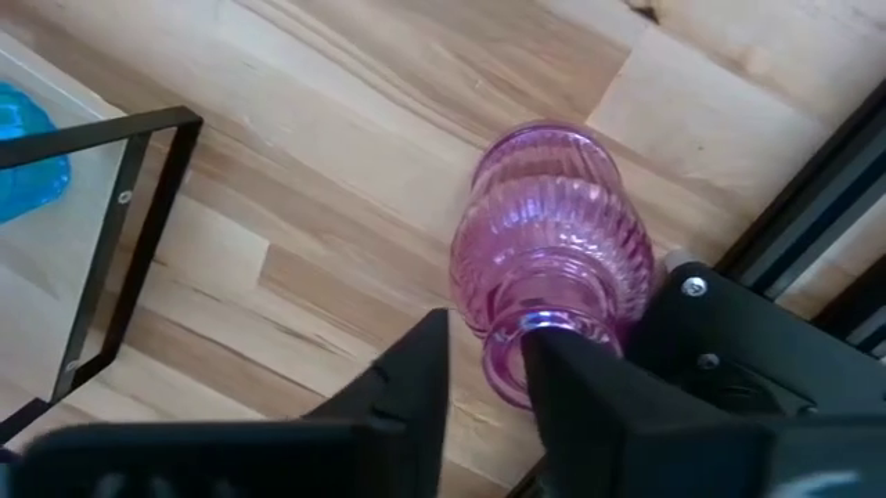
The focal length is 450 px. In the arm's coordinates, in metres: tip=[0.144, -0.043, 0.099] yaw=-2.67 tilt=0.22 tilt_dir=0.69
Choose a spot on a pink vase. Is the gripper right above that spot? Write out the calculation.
Pink vase: pixel (562, 270)
Where the gripper would land: (494, 326)
Offset right in the picture ~ 0.015 m
Offset up in the picture ~ 0.016 m
Picture right, in the arm's axes = (cos(yaw), sin(yaw)) = (cos(-2.67), sin(-2.67)) = (-0.891, -0.454)
Picture up, in the arm's axes = (-sin(yaw), cos(yaw)) = (0.454, -0.891)
Move = offset right * picture right + offset up * picture up = 0.015 * (-0.891, -0.454) + 0.016 * (0.454, -0.891) = (-0.006, -0.021) m
Goal = tip + move = (0.144, -0.043) + (-0.006, -0.021) = (0.138, -0.064) m
Distance to move = sqrt((-0.006)**2 + (-0.021)**2) = 0.022 m
Lined up (within 0.02 m)? 0.022 >= 0.02, so no
